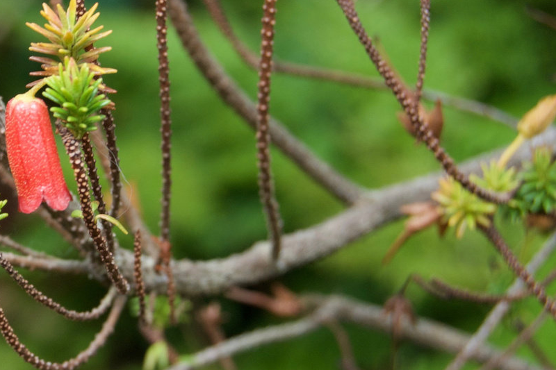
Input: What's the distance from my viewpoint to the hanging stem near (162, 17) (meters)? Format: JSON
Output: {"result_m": 0.200}
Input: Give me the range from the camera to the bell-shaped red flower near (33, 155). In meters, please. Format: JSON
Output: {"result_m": 0.191}
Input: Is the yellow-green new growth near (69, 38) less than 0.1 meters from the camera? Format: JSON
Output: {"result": false}
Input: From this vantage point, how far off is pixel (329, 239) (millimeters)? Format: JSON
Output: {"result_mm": 293}
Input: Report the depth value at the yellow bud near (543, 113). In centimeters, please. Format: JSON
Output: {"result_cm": 24.7}
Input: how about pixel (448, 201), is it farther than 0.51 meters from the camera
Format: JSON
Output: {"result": false}
